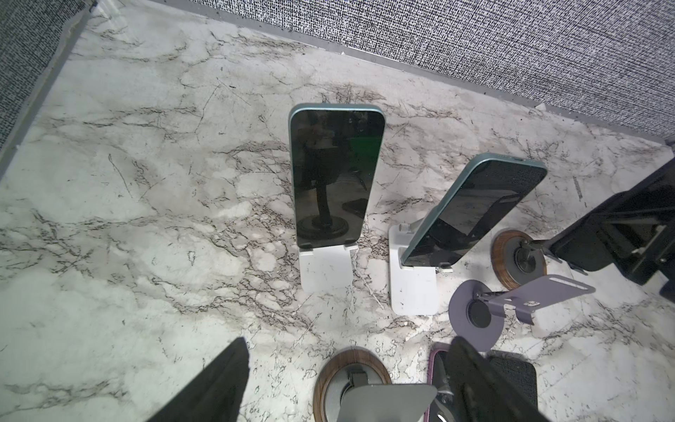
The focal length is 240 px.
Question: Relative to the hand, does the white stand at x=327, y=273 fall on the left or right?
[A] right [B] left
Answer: B

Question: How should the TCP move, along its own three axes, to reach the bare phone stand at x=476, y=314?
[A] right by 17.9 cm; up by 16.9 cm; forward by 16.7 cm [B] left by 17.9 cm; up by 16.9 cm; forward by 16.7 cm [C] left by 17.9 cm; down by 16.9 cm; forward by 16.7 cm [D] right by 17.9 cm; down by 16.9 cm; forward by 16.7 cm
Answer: D

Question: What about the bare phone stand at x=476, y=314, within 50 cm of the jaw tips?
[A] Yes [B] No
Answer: A

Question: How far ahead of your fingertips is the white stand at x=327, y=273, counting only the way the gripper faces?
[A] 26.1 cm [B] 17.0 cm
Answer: B

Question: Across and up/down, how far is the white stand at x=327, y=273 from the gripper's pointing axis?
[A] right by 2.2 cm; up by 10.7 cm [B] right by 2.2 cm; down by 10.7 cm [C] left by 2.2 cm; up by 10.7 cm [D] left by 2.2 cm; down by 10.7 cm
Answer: D

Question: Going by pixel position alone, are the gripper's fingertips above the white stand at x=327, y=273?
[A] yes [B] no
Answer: B

